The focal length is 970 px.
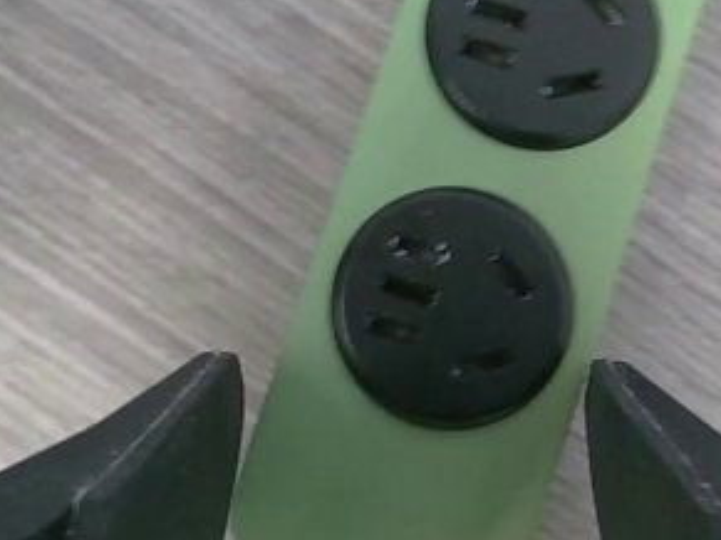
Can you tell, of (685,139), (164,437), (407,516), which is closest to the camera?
(164,437)

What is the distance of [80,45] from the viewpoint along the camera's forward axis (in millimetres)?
184

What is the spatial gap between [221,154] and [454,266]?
0.06 m

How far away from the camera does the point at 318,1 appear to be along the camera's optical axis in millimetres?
182

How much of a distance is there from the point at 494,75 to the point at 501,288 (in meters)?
0.03

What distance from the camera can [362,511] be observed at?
0.479ft

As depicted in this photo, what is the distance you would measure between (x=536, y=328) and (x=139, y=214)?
7.9 centimetres

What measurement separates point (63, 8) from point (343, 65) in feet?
0.18

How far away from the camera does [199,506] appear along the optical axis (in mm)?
125

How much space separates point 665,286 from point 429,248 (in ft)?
0.17

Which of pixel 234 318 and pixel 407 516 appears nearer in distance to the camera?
pixel 407 516

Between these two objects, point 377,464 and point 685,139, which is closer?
point 377,464

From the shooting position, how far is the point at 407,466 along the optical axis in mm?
146

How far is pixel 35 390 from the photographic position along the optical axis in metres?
0.18

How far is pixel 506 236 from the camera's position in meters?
0.14

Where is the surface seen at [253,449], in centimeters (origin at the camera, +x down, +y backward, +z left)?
(2.7, -14.9, 1.6)

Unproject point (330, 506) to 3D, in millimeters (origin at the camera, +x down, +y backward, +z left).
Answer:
(36, -147, 4)

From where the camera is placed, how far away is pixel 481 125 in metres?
0.15

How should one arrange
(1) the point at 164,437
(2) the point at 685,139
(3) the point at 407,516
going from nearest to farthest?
(1) the point at 164,437 → (3) the point at 407,516 → (2) the point at 685,139

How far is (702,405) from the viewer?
0.563 ft

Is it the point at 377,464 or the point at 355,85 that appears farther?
the point at 355,85

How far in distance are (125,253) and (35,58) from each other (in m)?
0.04

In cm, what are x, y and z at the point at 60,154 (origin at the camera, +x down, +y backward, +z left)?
(-2.1, -18.3, 5.5)
